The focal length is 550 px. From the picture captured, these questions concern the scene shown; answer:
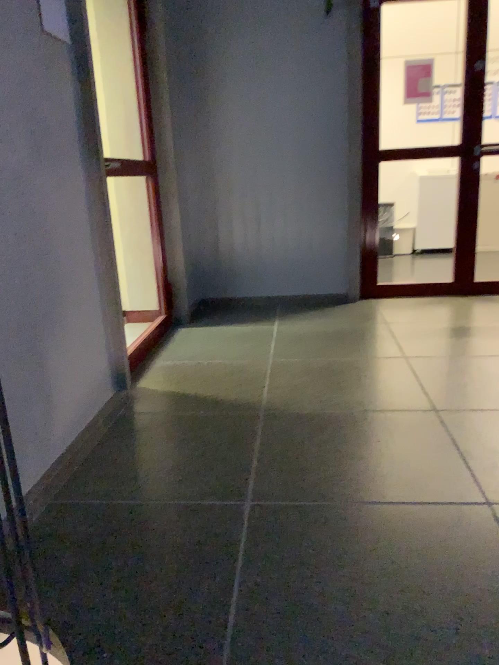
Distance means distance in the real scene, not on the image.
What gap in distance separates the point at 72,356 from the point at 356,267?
8.59ft

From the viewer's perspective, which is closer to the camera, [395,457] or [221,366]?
[395,457]

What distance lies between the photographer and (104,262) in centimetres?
240

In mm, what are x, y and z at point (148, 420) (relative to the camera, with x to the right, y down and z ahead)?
(-426, 407, 2340)

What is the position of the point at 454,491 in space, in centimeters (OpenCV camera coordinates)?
(65, 52, 172)

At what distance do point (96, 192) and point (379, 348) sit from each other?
5.77ft

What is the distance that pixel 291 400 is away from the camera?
2482 mm

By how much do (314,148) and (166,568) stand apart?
3247 millimetres

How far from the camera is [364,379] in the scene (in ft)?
8.82

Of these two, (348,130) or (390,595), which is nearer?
(390,595)

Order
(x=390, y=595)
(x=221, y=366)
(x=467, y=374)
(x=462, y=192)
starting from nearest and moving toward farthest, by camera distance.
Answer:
(x=390, y=595), (x=467, y=374), (x=221, y=366), (x=462, y=192)

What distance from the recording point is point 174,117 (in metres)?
4.00

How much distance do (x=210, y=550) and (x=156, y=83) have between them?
3.10 meters

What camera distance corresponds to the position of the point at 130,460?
2.02 metres

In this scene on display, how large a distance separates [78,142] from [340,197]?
2.33m

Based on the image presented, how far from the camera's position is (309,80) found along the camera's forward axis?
151 inches

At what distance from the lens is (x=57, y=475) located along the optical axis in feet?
6.12

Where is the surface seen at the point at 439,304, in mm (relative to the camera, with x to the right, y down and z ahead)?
(1385, -154, 3994)

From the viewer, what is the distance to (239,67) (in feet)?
12.7

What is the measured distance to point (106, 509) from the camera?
1.71 metres

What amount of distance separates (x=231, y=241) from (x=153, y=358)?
142 cm

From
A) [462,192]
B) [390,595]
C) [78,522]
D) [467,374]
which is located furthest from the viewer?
[462,192]

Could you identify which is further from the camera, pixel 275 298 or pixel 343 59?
pixel 275 298
